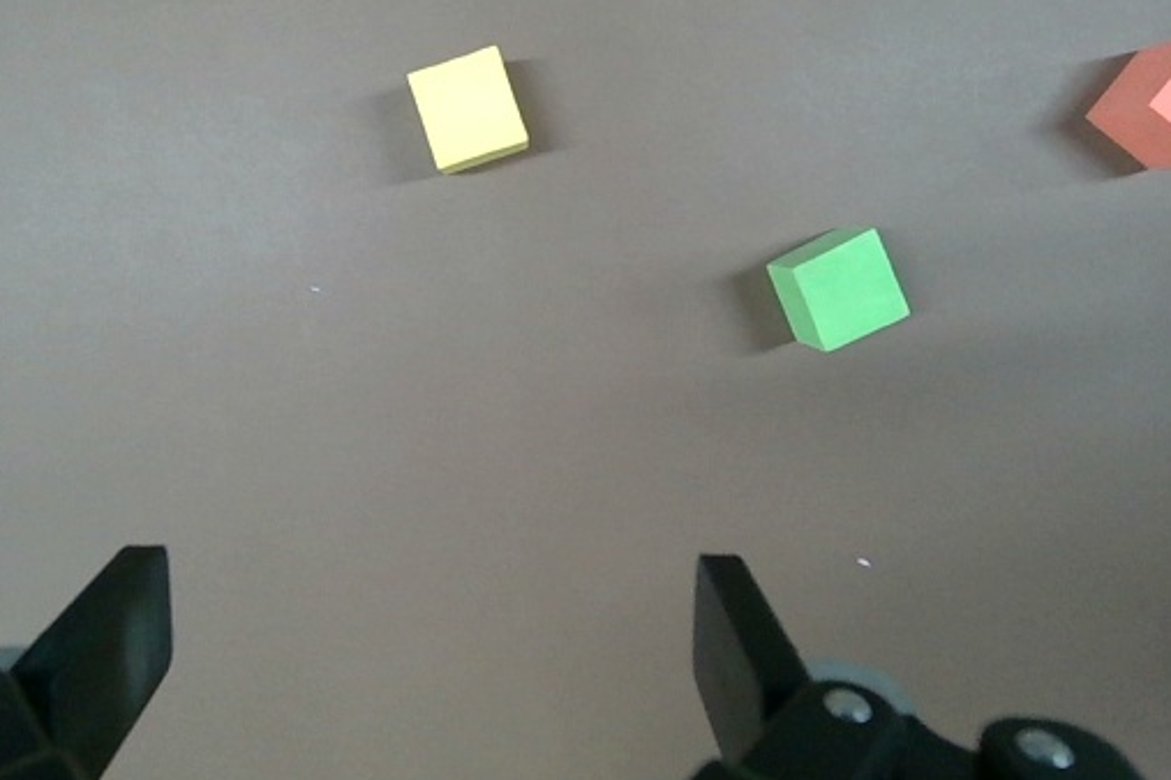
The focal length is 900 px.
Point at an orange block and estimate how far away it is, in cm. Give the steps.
Position in the image: (1158, 111)
Opposite edges: (1154, 47), (1154, 167)
Size in pixels = 167 - 47 = 120 px
Real size ≈ 8.1 cm
Distance = focal length * real size / size in pixels = 900 * 8.1 / 120 = 60.8 cm
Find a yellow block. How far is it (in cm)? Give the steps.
Position in the image: (465, 95)
Opposite edges: (452, 61), (485, 160)
Size in pixels = sqrt((485 - 452)^2 + (160 - 61)^2) = 104 px
Real size ≈ 6.5 cm
Distance = focal length * real size / size in pixels = 900 * 6.5 / 104 = 56.2 cm
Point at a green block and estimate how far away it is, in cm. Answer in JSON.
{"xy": [839, 291], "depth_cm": 56.5}
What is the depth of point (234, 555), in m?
0.636
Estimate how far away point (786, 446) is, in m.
0.633
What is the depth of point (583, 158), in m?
0.628
